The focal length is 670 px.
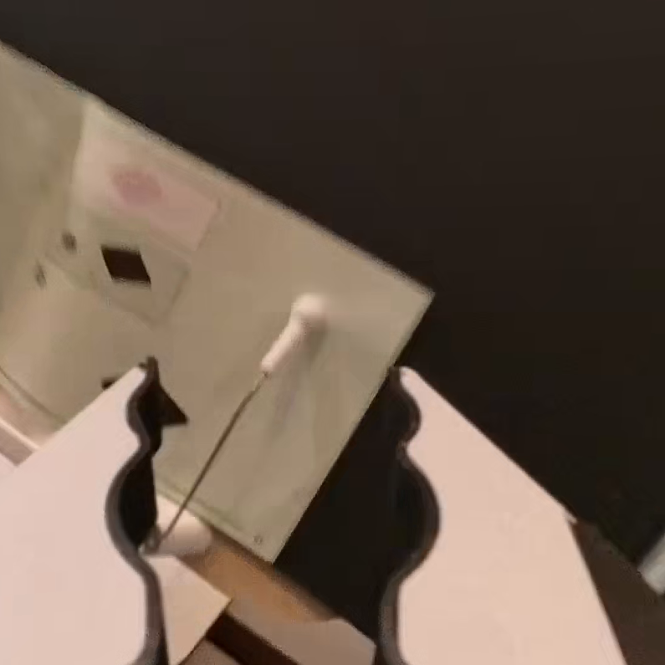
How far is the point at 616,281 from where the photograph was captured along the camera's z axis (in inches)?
7.34

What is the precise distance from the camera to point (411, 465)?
0.10m

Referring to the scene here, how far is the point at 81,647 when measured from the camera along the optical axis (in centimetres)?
6.7

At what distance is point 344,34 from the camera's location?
20.4 centimetres

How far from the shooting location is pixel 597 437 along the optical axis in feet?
0.62

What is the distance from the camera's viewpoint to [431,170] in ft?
0.65

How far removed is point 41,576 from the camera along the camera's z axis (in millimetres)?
76
